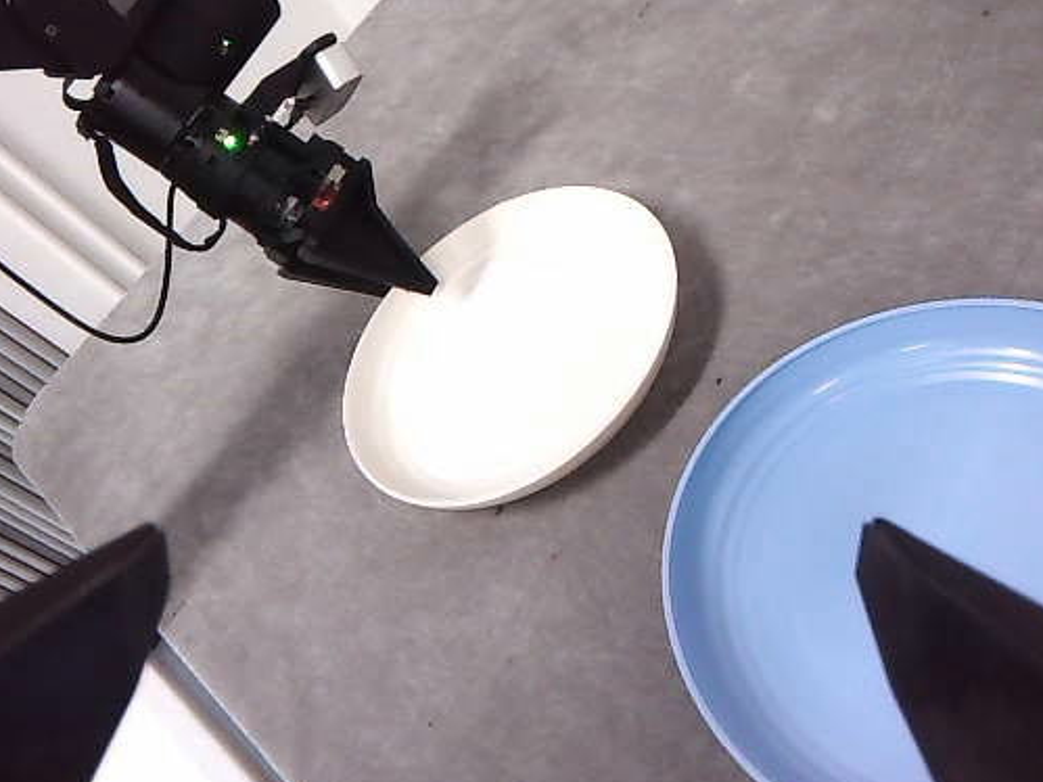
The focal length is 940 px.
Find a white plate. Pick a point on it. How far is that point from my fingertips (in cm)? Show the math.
Where the fingertips would meet: at (519, 551), depth ≈ 12.3 cm
White plate: at (488, 385), depth ≈ 49.3 cm
Forward = object depth - fingertip depth = 49.3 - 12.3 = 37.0 cm
Right of the fingertips ≈ -1.4 cm
Down from the fingertips ≈ 0.2 cm
Total distance = sqrt(forward^2 + right^2 + down^2) = sqrt(37.0^2 + (-1.4)^2 + 0.2^2) = 37.0 cm
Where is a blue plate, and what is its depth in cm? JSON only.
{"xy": [993, 427], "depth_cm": 35.3}
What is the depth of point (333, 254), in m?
0.501
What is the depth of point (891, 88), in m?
0.487
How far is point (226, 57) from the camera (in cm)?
46.2
